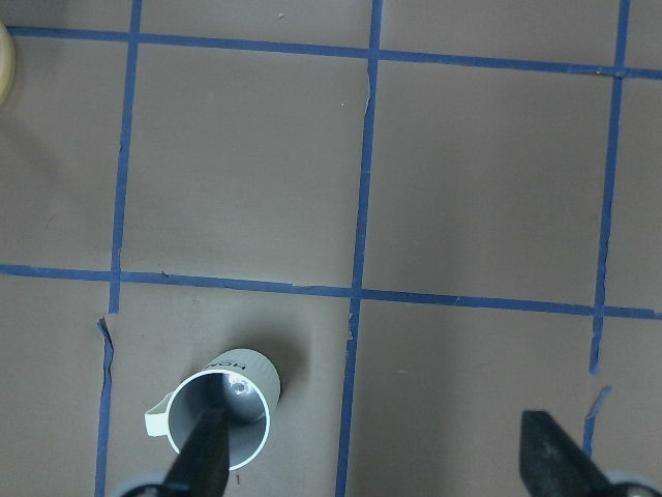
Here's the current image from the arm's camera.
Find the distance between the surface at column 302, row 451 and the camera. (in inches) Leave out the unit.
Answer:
18.8
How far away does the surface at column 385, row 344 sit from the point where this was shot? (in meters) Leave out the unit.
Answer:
0.475
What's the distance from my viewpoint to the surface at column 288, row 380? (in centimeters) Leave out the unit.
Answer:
47.7
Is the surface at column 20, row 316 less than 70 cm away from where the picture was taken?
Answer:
yep
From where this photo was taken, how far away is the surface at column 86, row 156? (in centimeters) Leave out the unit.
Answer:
47.7
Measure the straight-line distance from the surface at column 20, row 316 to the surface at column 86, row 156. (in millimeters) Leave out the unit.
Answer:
172
